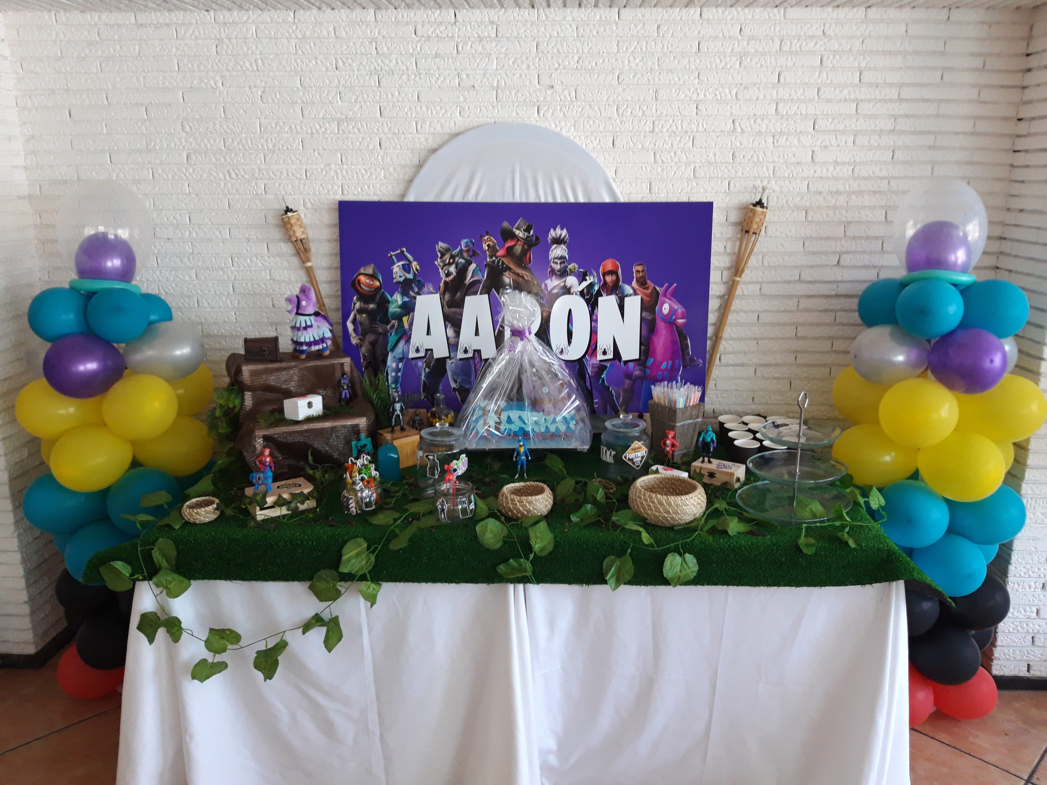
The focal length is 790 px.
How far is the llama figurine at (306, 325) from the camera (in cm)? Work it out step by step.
Edges: (304, 283), (313, 351)
Real size ≈ 20.3 cm
Apparent size = sqrt((313 - 304)^2 + (351 - 283)^2) = 69 px
Depth = focal length * real size / apparent size = 790 * 20.3 / 69 = 232.4 cm
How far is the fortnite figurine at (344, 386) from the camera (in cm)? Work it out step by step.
Edges: (343, 372), (346, 406)
Real size ≈ 10.3 cm
Apparent size = sqrt((346 - 343)^2 + (406 - 372)^2) = 34 px
Depth = focal length * real size / apparent size = 790 * 10.3 / 34 = 239.3 cm
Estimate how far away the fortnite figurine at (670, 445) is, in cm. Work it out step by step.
Edges: (665, 430), (673, 461)
Real size ≈ 9.1 cm
Apparent size = sqrt((673 - 665)^2 + (461 - 430)^2) = 32 px
Depth = focal length * real size / apparent size = 790 * 9.1 / 32 = 224.7 cm
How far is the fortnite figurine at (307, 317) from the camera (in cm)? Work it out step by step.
Edges: (304, 283), (313, 351)
Real size ≈ 20.3 cm
Apparent size = sqrt((313 - 304)^2 + (351 - 283)^2) = 69 px
Depth = focal length * real size / apparent size = 790 * 20.3 / 69 = 232.4 cm
